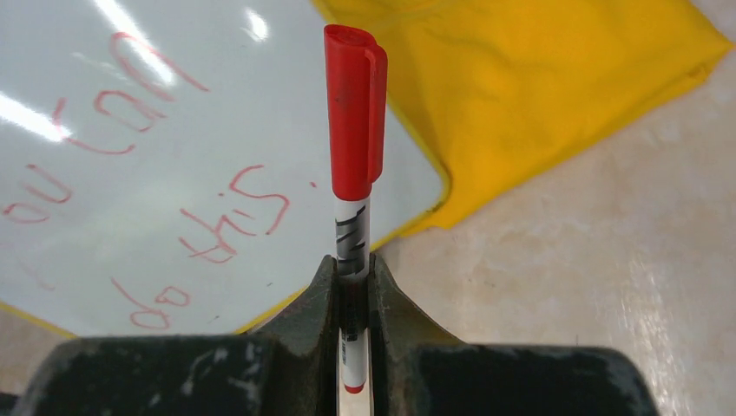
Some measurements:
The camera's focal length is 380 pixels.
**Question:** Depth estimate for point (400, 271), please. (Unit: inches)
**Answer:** 12.8 in or so.

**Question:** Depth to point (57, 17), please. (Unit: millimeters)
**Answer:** That's 193 mm.

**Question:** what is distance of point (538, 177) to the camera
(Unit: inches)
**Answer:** Estimated at 11.5 in.

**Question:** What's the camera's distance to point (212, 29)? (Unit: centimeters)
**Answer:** 20.3 cm.

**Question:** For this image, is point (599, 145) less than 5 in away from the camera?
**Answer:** No

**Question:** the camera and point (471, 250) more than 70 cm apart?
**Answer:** No

